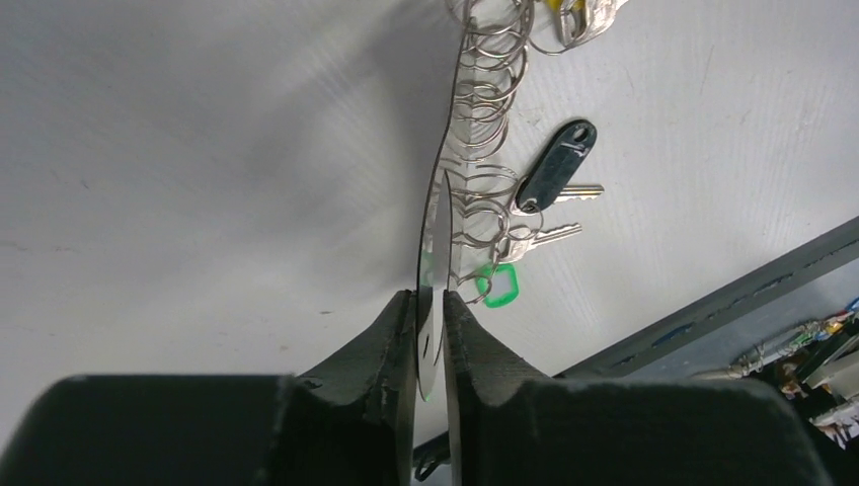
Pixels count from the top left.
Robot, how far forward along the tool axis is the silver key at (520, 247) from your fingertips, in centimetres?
7.4
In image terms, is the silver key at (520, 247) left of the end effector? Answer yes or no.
No
